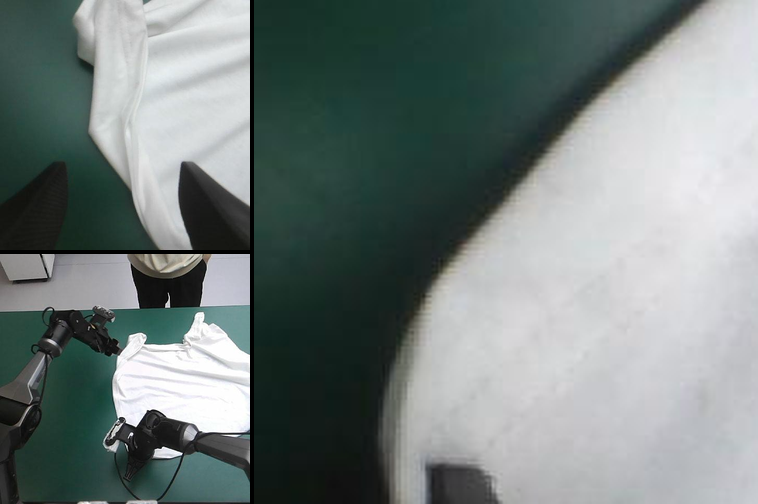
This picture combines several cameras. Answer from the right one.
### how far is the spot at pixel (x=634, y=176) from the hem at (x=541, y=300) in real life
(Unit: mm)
15 mm.

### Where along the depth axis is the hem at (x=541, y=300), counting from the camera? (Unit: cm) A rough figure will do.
11 cm.

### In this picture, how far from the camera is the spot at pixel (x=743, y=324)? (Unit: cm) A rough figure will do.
11 cm.

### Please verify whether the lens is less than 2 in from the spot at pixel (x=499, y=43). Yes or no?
No.

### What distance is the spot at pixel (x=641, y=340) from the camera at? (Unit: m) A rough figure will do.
0.11 m.

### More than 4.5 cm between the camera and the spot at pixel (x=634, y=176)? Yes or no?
Yes.

